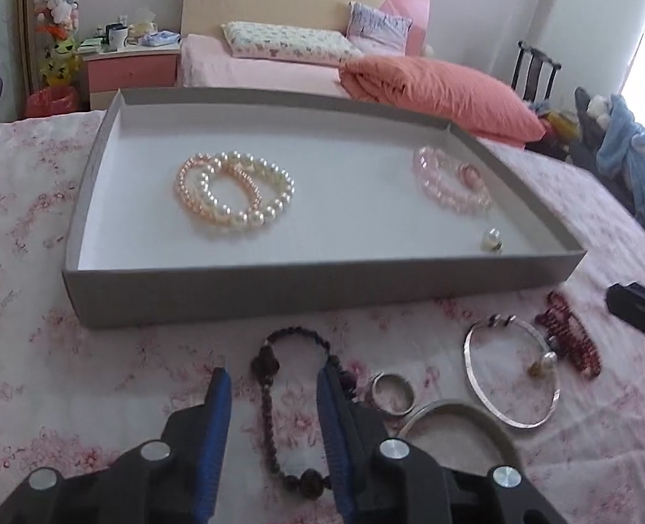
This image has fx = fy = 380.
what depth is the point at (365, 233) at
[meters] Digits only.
0.233
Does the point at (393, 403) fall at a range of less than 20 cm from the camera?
Yes
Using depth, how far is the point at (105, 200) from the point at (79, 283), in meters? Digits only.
0.099
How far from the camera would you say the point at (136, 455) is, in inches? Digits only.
2.6
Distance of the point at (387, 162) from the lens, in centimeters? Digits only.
31.3
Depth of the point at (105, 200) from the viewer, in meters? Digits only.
0.197
